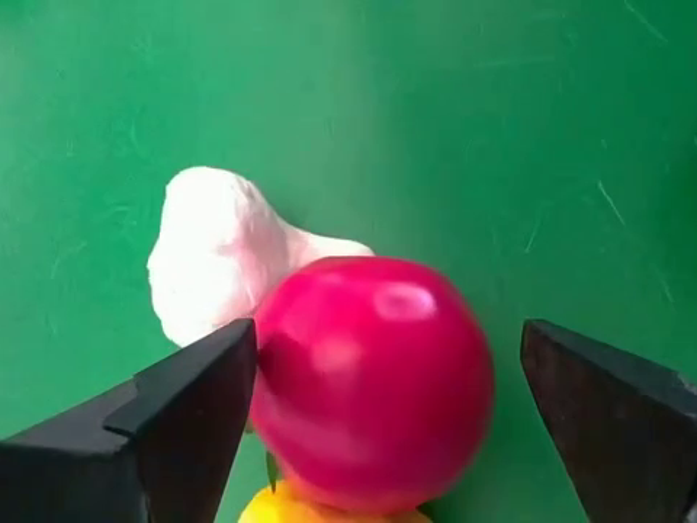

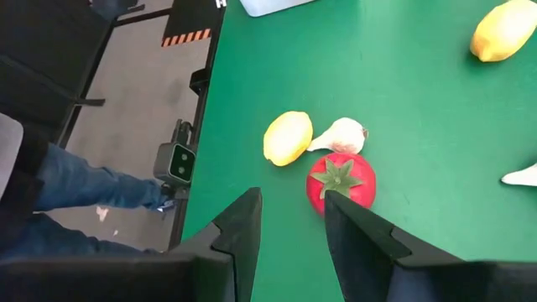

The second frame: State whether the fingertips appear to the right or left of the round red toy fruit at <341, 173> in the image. left
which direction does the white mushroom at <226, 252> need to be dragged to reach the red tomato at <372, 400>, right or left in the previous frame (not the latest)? right
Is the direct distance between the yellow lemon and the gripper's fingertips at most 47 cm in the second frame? Yes.
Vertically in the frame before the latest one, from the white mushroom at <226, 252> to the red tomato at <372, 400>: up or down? down
